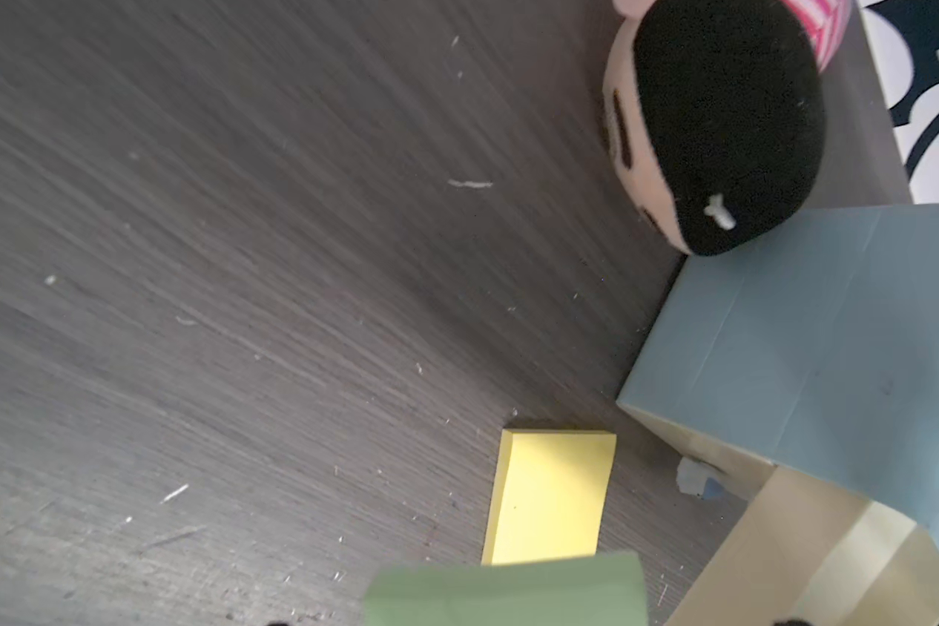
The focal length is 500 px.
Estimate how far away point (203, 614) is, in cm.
20.6
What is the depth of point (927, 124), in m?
0.471
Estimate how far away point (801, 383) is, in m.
0.228
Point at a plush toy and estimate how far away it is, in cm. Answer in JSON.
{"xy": [728, 37], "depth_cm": 18.8}
